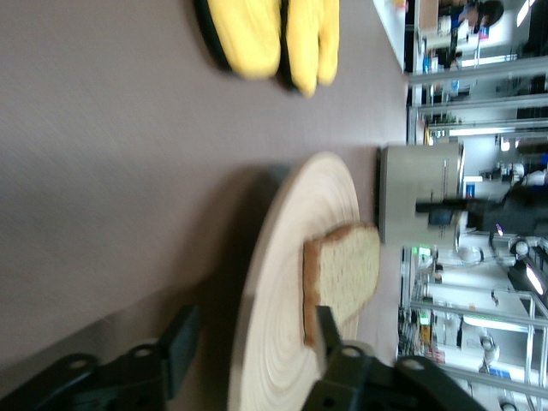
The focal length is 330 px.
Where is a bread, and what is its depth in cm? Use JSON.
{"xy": [341, 260], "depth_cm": 35.2}
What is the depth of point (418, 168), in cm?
73.7
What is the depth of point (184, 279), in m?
0.19
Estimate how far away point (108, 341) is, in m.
0.15
